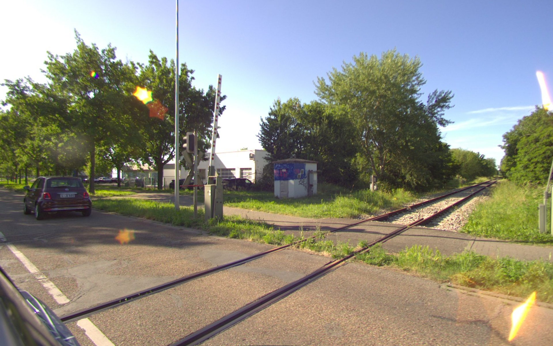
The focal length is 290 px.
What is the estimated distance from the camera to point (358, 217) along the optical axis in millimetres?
11332

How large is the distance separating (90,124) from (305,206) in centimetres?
1555

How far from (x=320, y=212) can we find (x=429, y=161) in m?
26.3

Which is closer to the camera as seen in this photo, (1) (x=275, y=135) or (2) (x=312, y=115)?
(1) (x=275, y=135)

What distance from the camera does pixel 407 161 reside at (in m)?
36.4

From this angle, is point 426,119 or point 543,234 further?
point 426,119

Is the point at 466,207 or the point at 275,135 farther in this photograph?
the point at 275,135

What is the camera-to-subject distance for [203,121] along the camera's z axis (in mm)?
29325

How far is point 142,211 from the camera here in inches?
437

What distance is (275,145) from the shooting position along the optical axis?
27402 millimetres

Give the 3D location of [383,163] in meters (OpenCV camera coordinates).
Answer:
(15.15, -1.17, 39.05)

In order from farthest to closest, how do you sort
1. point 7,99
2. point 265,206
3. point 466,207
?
point 7,99 → point 466,207 → point 265,206

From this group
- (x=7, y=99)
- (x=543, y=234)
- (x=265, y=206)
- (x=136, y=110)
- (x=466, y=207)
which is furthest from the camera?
(x=136, y=110)

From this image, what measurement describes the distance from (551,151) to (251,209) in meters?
17.0

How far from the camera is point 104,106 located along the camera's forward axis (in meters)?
20.6

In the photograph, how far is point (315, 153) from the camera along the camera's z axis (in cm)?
2698

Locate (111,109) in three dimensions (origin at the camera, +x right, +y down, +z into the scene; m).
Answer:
(-11.42, -4.30, 20.34)

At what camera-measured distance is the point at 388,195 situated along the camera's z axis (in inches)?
673

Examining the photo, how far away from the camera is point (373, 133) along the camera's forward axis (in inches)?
1372

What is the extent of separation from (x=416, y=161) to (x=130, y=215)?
3276cm

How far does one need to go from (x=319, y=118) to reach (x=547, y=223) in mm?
21668

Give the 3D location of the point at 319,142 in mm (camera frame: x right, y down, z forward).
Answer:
(4668, -2847, 28329)

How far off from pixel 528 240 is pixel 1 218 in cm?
1600
